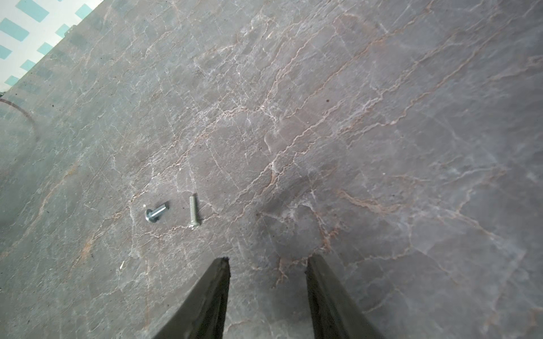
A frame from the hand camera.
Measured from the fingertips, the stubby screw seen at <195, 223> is 73 mm away.
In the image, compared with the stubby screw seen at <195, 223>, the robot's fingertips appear lower.
